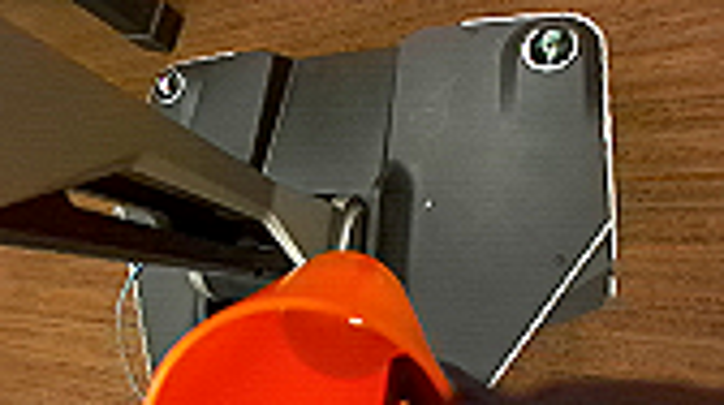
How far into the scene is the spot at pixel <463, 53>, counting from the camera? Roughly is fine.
0.47m
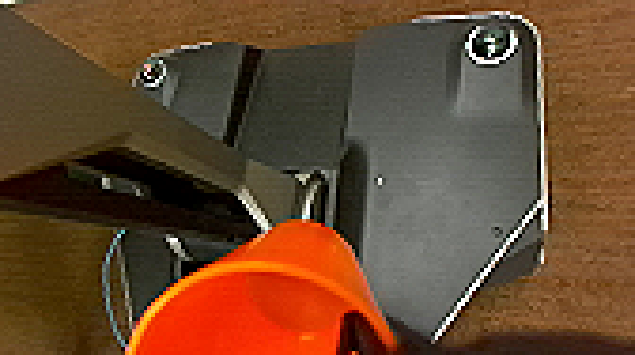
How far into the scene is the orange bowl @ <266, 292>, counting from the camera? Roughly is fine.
0.16m
